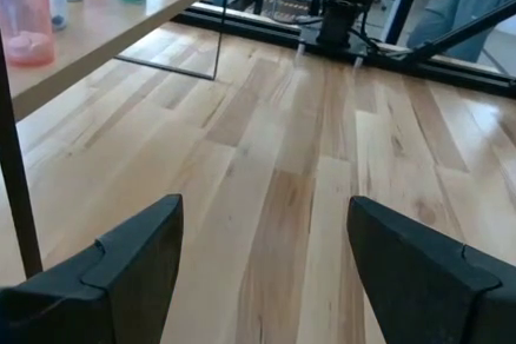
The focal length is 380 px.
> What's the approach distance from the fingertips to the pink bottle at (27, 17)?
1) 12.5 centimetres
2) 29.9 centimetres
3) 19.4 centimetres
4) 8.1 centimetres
4) 8.1 centimetres
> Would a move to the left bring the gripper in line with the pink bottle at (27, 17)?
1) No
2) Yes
2) Yes
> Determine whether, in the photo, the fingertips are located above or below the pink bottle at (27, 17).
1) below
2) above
1) below
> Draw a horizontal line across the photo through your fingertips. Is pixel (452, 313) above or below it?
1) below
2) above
1) below
